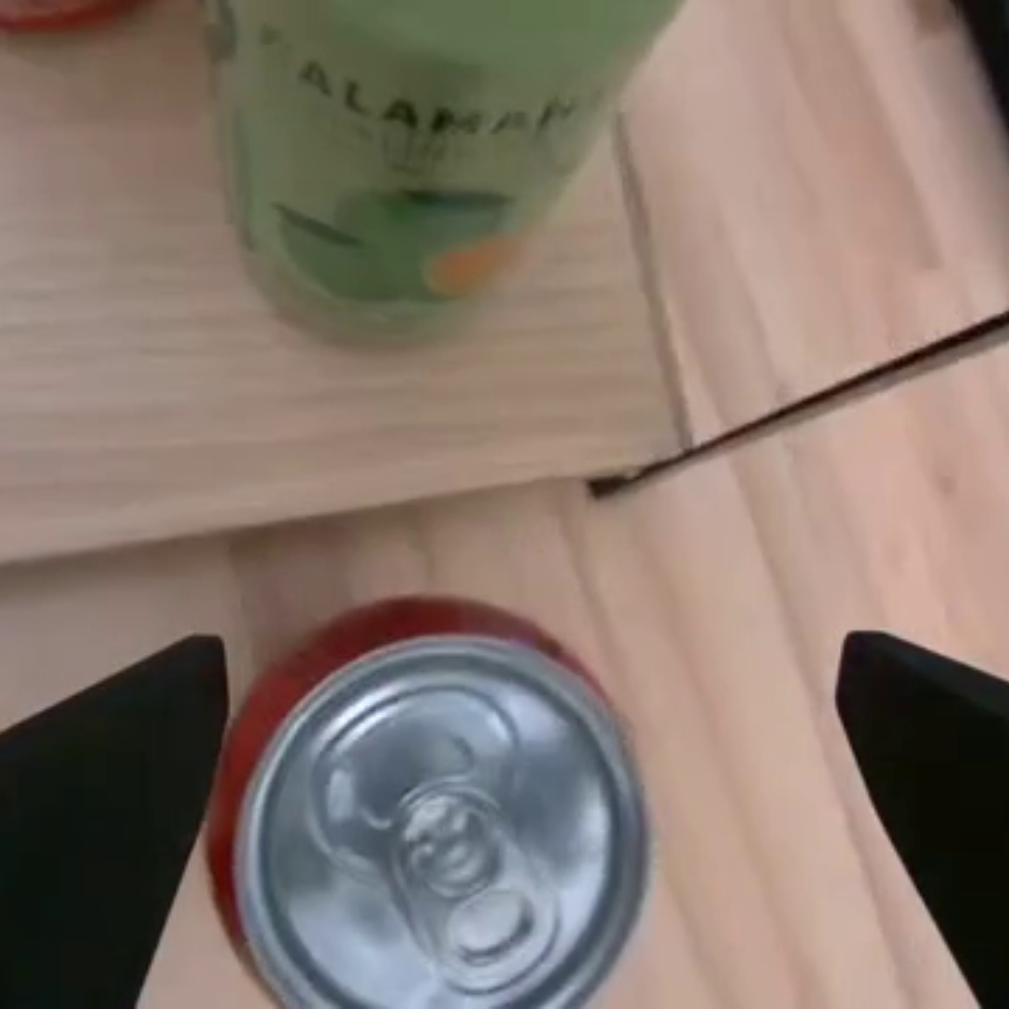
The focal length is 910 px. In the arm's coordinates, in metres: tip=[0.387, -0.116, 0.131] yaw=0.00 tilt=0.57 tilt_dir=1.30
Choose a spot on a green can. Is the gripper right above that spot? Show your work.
Green can: pixel (413, 141)
Where the gripper would land: (523, 666)
Gap right in the image ≈ -0.017 m
Gap up in the image ≈ 0.068 m
Image right, in the arm's axes = (cos(yaw), sin(yaw)) = (cos(0.00), sin(0.00)) = (1.000, 0.000)
Image up, in the arm's axes = (-sin(yaw), cos(yaw)) = (0.000, 1.000)
Move = gap right · image right + gap up · image up = -0.017 · (1.000, 0.000) + 0.068 · (0.000, 1.000) = (-0.017, 0.068) m
Target = tip + move = (0.387, -0.116) + (-0.017, 0.068) = (0.370, -0.048) m
Length of the move = √((-0.017)² + 0.068²) = 0.070 m
Lined up (within 0.02 m)? 0.070 ≥ 0.02, so no
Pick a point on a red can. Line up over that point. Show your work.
Red can: pixel (441, 817)
Where the gripper would land: (523, 666)
Gap right in the image ≈ -0.011 m
Gap up in the image ≈ -0.019 m
Image right, in the arm's axes = (cos(yaw), sin(yaw)) = (cos(0.00), sin(0.00)) = (1.000, 0.000)
Image up, in the arm's axes = (-sin(yaw), cos(yaw)) = (0.000, 1.000)
Move = gap right · image right + gap up · image up = -0.011 · (1.000, 0.000) + (-0.019) · (0.000, 1.000) = (-0.011, -0.019) m
Target = tip + move = (0.387, -0.116) + (-0.011, -0.019) = (0.376, -0.135) m
Length of the move = √((-0.011)² + (-0.019)²) = 0.022 m
Lined up to begin with (within 0.02 m)? 0.022 ≥ 0.02, so no
